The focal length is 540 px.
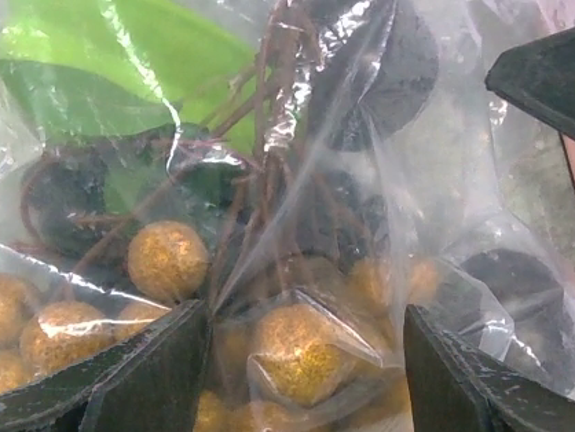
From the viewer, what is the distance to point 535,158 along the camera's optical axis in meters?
0.310

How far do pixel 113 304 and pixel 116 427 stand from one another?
7.5cm

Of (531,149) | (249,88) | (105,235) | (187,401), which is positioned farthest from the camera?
(531,149)

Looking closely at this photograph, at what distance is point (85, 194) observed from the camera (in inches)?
6.83

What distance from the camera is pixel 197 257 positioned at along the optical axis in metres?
0.165

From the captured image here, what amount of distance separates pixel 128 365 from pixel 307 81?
0.398 ft

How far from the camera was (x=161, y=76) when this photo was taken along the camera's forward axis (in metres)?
0.193

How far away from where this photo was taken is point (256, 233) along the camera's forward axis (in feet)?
0.559

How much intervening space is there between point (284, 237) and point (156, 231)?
0.129ft

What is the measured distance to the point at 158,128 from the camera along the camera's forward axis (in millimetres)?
181

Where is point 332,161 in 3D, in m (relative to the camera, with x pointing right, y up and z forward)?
(0.016, 0.019, 0.188)

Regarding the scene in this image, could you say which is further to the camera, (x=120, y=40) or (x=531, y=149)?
(x=531, y=149)

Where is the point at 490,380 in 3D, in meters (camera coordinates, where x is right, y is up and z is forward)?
(0.036, -0.029, 0.092)

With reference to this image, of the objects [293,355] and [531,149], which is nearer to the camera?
[293,355]

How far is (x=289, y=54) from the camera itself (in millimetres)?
193

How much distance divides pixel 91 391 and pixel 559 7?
241 mm

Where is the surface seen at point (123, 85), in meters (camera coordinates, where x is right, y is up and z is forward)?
(-0.055, 0.044, 0.189)

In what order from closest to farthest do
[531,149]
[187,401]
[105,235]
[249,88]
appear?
1. [187,401]
2. [105,235]
3. [249,88]
4. [531,149]

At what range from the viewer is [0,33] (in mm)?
191

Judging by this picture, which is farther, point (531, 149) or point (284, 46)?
point (531, 149)

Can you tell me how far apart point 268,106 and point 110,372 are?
0.112 meters

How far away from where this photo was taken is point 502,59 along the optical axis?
0.174 metres
